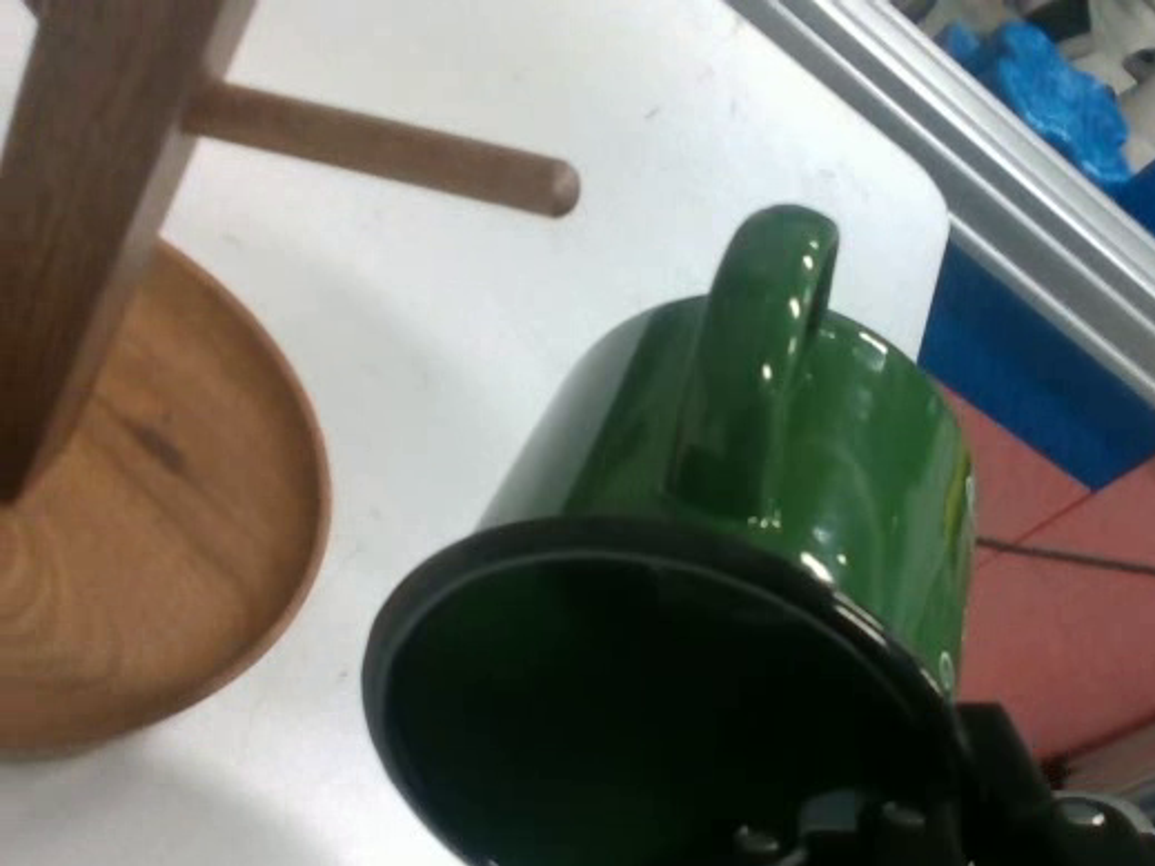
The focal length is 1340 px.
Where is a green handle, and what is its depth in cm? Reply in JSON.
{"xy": [764, 310], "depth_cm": 15.3}
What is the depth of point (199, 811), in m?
0.312
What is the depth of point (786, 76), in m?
0.615
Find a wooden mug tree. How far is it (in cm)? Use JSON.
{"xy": [165, 495], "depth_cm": 33.7}
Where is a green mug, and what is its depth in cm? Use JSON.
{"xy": [690, 633], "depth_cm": 20.8}
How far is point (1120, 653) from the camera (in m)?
1.235
